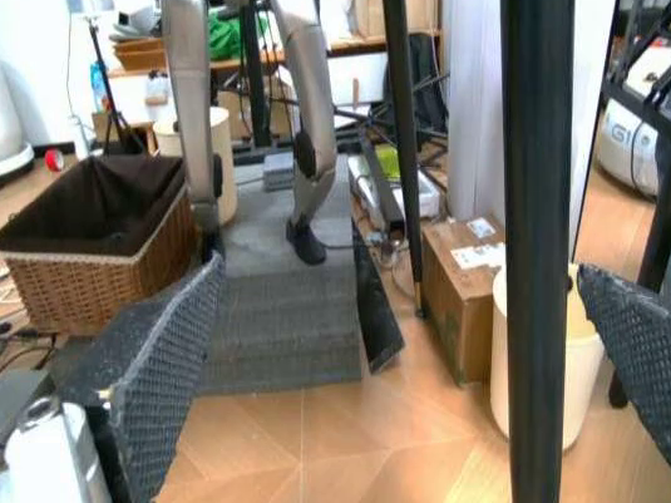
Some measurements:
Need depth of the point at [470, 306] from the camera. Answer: 91.9 centimeters
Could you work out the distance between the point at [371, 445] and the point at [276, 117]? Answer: 149.1 centimeters
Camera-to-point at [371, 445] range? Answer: 91.8 centimeters
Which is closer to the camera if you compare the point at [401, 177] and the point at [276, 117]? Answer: the point at [401, 177]
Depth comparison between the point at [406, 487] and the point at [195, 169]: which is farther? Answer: the point at [195, 169]
